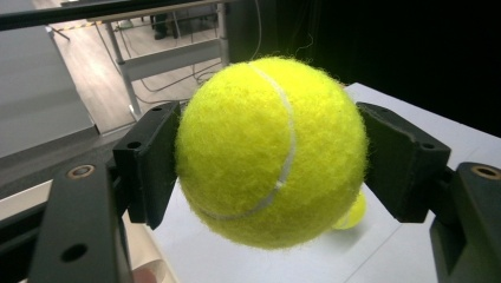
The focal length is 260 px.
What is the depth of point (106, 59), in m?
2.834
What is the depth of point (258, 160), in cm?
7.8
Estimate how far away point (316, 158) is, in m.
0.079
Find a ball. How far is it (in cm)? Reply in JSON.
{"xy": [272, 149], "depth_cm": 7.7}
